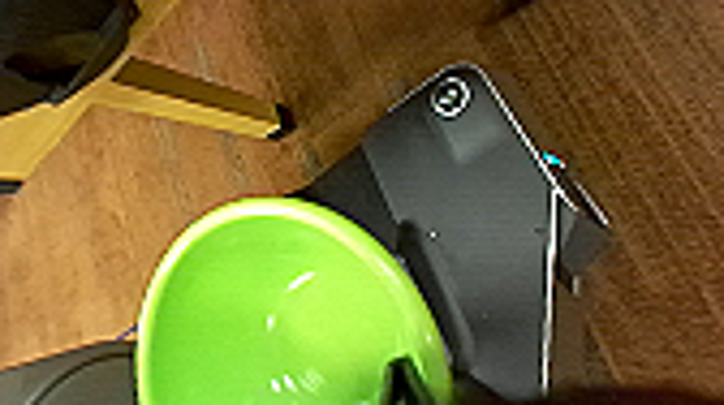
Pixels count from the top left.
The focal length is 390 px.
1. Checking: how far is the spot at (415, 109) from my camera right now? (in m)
0.591 meters
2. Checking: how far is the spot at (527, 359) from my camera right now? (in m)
0.471 meters
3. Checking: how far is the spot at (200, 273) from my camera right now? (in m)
0.157 meters
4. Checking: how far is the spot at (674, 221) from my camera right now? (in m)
0.647 meters
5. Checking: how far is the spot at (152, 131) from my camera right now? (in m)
1.544 meters
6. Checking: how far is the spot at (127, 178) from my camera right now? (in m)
1.661 meters
